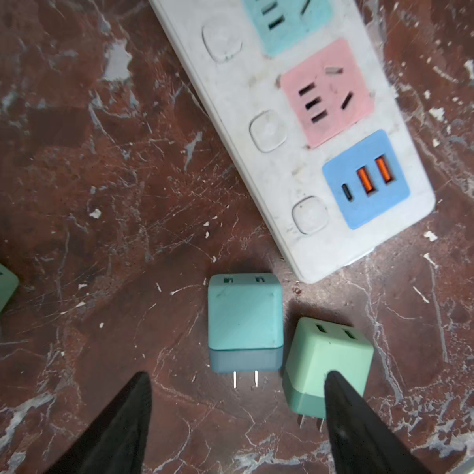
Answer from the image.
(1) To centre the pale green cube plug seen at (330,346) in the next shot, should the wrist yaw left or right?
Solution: right
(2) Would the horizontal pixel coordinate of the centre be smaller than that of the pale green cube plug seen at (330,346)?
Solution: yes
